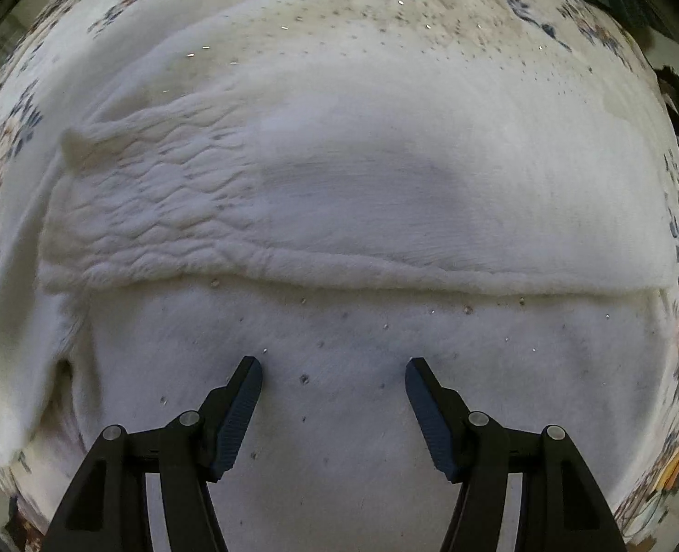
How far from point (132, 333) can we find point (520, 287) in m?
0.19

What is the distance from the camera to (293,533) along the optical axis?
0.323 ft

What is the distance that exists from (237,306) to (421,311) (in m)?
0.08

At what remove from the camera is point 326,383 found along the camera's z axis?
113 mm

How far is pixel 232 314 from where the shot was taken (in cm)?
11.7

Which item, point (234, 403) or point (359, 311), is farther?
point (359, 311)

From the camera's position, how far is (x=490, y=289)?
0.395 feet

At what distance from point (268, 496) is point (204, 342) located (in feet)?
0.26

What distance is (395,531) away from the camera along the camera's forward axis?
0.10m

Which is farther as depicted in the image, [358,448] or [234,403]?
[358,448]

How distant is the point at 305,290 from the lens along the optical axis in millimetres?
119

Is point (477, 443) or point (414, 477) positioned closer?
point (477, 443)

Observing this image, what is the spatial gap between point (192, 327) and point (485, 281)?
5.34 inches

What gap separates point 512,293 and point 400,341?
6.2 centimetres

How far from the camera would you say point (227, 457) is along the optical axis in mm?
67

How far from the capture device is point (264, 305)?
0.12 meters

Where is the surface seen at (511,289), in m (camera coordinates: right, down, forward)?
(0.084, 0.005, 0.121)

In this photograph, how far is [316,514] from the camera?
0.332 feet

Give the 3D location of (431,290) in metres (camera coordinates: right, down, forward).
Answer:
(0.040, 0.006, 0.120)

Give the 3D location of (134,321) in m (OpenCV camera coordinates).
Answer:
(-0.102, 0.022, 0.114)
